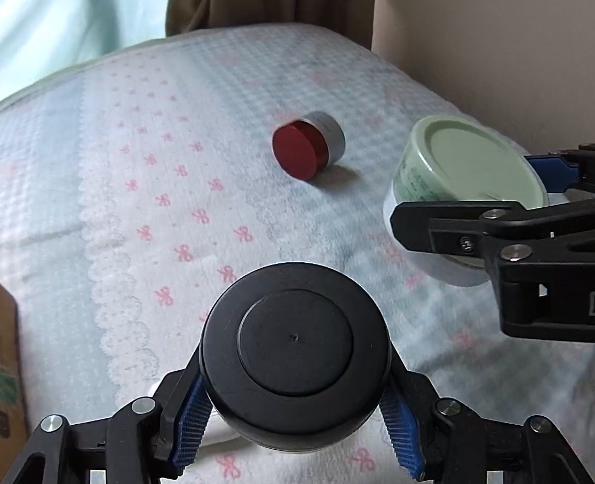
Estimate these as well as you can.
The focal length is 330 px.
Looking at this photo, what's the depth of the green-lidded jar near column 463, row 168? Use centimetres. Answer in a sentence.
The camera sees the green-lidded jar near column 463, row 168 at a depth of 11.7 centimetres.
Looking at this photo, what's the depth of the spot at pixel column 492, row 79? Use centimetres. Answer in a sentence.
The camera sees the spot at pixel column 492, row 79 at a depth of 49.4 centimetres.
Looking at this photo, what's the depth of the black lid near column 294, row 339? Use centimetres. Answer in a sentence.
The camera sees the black lid near column 294, row 339 at a depth of 8.0 centimetres.
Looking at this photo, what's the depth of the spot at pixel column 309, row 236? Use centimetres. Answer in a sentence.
The camera sees the spot at pixel column 309, row 236 at a depth of 24.8 centimetres.
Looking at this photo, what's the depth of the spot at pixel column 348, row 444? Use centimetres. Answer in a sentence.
The camera sees the spot at pixel column 348, row 444 at a depth of 15.8 centimetres.
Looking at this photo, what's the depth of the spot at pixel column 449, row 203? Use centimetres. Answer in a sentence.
The camera sees the spot at pixel column 449, row 203 at a depth of 10.3 centimetres.
